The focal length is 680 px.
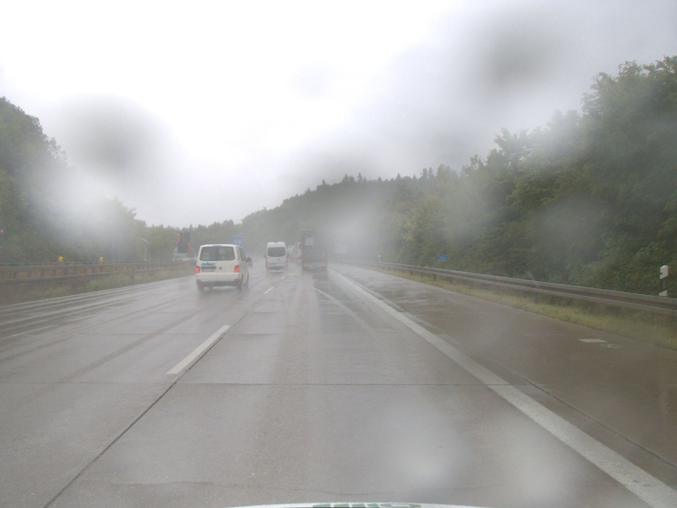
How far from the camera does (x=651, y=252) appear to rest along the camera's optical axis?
932 inches

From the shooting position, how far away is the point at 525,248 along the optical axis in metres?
35.1

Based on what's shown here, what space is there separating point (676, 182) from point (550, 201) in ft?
23.0

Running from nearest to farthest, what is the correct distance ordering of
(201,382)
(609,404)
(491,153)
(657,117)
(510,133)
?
(609,404) → (201,382) → (657,117) → (510,133) → (491,153)

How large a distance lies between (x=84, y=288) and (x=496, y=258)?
847 inches

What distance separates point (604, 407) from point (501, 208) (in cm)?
3134

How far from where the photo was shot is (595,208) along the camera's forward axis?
26581 millimetres

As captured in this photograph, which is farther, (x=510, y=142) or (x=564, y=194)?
(x=510, y=142)

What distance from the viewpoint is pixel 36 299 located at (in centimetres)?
2540

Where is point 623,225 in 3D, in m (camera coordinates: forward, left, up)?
(25.14, -10.43, 1.02)

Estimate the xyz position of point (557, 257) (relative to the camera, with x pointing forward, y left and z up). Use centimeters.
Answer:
(3022, -967, -16)

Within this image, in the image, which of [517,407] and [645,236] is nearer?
[517,407]

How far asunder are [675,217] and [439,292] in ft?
57.3

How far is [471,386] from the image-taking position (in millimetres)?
8011

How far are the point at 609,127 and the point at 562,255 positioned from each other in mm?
7988

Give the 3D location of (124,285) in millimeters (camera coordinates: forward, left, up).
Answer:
(36926, 11620, -1635)

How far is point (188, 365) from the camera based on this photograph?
31.5 feet

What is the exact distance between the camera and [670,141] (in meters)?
21.7

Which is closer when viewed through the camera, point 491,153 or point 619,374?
point 619,374

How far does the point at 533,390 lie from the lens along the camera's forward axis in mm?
8054

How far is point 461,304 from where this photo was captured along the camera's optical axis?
118 feet

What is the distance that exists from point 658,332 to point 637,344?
0.49m

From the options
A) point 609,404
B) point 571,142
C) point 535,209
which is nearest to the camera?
point 609,404
